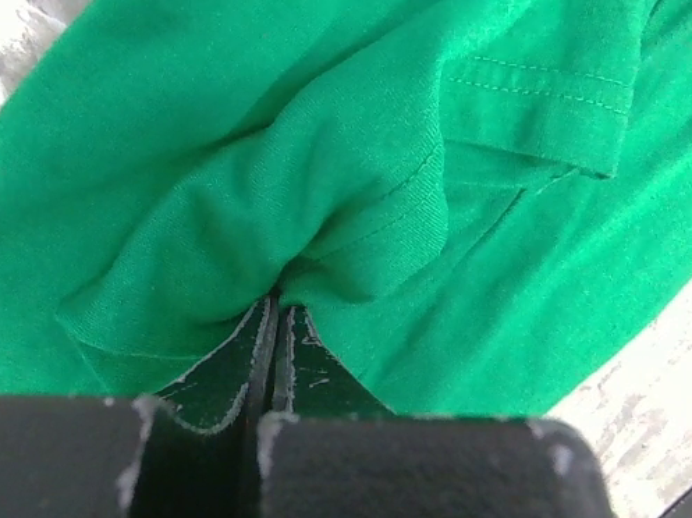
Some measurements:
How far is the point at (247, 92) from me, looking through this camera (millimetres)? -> about 117 millimetres
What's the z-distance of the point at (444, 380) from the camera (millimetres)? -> about 171 millimetres
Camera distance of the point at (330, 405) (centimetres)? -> about 7.8 centimetres
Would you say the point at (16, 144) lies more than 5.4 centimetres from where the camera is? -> yep
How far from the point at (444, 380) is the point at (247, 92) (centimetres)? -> about 10.5 centimetres
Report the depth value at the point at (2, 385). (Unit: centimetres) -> about 12.7 centimetres
